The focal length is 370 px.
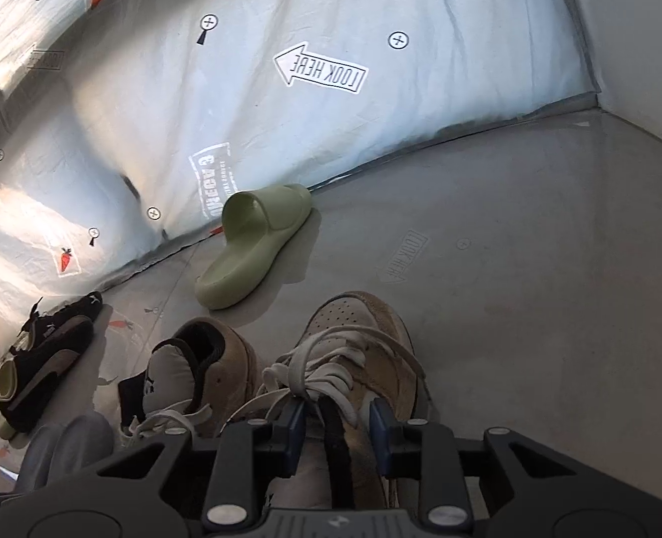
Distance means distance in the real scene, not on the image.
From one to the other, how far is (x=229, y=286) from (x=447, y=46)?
48.8 cm

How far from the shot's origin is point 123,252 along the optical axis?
0.76m

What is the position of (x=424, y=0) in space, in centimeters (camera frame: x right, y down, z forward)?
(13.7, -41.5, 45.0)

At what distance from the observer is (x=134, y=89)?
21.30 inches

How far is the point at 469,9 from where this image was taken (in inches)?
18.05

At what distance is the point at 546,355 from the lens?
222 mm

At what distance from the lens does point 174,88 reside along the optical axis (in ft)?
1.80

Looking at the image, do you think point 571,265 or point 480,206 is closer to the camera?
point 571,265

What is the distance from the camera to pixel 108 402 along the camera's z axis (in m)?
0.40

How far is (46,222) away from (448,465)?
0.95m

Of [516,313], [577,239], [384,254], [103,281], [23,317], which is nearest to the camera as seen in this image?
[516,313]

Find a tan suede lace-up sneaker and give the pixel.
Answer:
(363, 345)

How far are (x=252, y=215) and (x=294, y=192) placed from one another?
0.07 metres

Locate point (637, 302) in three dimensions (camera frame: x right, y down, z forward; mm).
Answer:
(233, 16, 214)

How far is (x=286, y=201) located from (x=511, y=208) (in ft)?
0.99

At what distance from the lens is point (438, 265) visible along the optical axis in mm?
347

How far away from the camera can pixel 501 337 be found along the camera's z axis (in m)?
0.25

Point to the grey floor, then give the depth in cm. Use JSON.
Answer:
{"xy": [564, 305], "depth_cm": 24.8}
